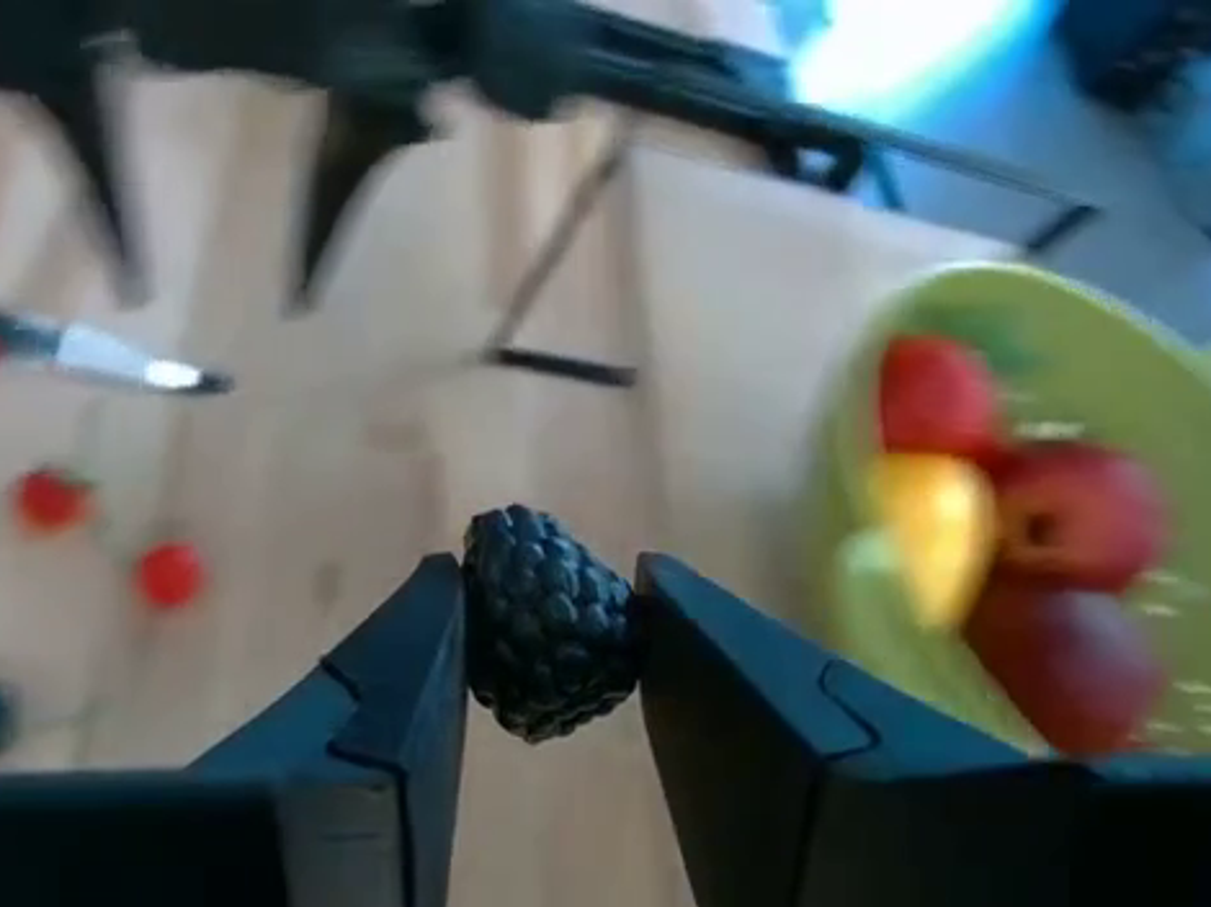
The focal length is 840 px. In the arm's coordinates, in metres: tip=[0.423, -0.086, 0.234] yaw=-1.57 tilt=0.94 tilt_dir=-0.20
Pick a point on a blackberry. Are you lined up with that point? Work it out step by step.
Blackberry: pixel (550, 619)
Where the gripper would land, going straight down: (568, 603)
Gap right in the image ≈ -0.006 m
Gap up in the image ≈ -0.006 m
Image right, in the arm's axes = (cos(yaw), sin(yaw)) = (cos(-1.57), sin(-1.57)) = (0.001, -1.000)
Image up, in the arm's axes = (-sin(yaw), cos(yaw)) = (1.000, 0.001)
Move = gap right * image right + gap up * image up = -0.006 * (0.001, -1.000) + (-0.006) * (1.000, 0.001) = (-0.006, 0.006) m
Target = tip + move = (0.423, -0.086) + (-0.006, 0.006) = (0.417, -0.080) m
Distance to move = sqrt((-0.006)^2 + 0.006^2) = 0.008 m
Lined up (within 0.02 m)? 0.008 < 0.02, so yes
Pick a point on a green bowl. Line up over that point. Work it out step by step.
Green bowl: pixel (1176, 439)
Where the gripper would land, going straight down: (568, 603)
Gap right in the image ≈ 0.203 m
Gap up in the image ≈ 0.089 m
Image right, in the arm's axes = (cos(yaw), sin(yaw)) = (cos(-1.57), sin(-1.57)) = (0.001, -1.000)
Image up, in the arm's axes = (-sin(yaw), cos(yaw)) = (1.000, 0.001)
Move = gap right * image right + gap up * image up = 0.203 * (0.001, -1.000) + 0.089 * (1.000, 0.001) = (0.089, -0.203) m
Target = tip + move = (0.423, -0.086) + (0.089, -0.203) = (0.512, -0.289) m
Distance to move = sqrt(0.089^2 + (-0.203)^2) = 0.222 m
Already lined up (within 0.02 m)? 0.222 >= 0.02, so no
